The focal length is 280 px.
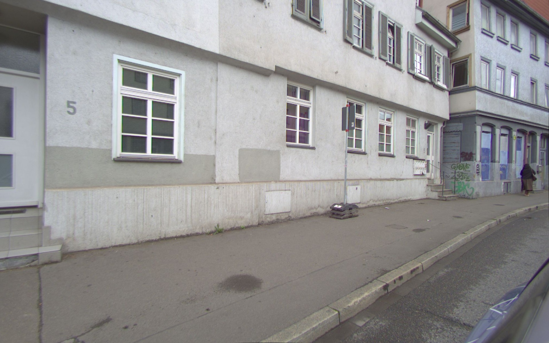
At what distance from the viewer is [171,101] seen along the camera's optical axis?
542 centimetres

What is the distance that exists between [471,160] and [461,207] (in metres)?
4.75

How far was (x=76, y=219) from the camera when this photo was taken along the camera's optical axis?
4.22 metres

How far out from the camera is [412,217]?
7.65m

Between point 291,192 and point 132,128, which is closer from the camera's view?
point 132,128

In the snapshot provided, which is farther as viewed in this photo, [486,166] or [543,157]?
[543,157]

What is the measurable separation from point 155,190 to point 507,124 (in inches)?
682

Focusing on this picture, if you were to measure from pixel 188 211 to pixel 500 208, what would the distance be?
1048 cm

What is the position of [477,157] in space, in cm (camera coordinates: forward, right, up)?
(1310, 952, 47)

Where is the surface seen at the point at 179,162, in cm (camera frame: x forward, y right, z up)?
(541, -173, 11)

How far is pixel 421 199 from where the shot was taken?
11456mm

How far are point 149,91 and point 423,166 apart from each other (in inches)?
440

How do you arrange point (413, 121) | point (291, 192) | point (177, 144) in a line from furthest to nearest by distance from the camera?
point (413, 121) > point (291, 192) > point (177, 144)

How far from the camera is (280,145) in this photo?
7037 millimetres

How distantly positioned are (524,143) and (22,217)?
21.5m

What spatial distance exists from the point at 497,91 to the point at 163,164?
1612cm

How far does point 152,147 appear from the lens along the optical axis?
523 centimetres

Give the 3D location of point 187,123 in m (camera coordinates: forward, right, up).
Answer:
(5.52, -1.62, 0.84)

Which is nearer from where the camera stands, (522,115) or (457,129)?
(457,129)

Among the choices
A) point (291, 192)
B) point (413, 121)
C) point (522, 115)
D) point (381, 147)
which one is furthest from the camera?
point (522, 115)

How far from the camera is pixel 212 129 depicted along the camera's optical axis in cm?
587

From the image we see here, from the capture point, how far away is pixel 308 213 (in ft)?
24.6

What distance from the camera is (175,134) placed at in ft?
17.9
